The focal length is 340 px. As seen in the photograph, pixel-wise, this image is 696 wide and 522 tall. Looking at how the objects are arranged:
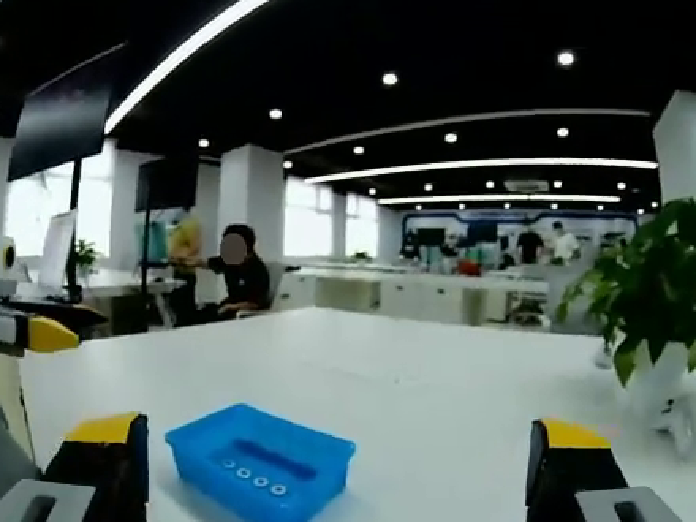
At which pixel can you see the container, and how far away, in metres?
(257, 464), 0.318 metres

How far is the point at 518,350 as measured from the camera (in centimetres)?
78.6

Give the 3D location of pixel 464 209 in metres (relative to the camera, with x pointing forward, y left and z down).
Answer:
(5.201, -1.906, -0.836)

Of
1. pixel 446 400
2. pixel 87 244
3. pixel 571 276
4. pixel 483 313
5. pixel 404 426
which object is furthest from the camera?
pixel 483 313

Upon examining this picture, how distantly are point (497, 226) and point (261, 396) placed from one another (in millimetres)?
5093

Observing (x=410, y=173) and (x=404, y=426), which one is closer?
(x=404, y=426)

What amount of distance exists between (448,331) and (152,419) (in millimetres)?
884

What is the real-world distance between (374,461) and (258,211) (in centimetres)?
391.4

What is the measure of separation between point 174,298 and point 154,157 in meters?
2.824

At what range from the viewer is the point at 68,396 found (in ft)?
1.201

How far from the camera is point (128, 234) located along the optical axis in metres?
3.660

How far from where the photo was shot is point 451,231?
196.92 inches

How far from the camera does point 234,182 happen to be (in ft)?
12.953

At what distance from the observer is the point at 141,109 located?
3101 mm

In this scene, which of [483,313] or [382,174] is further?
[382,174]

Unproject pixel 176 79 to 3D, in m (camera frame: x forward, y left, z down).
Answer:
(2.657, 1.696, -1.812)

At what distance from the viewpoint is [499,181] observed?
194.12 inches

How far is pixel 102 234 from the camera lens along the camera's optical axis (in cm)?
332.7
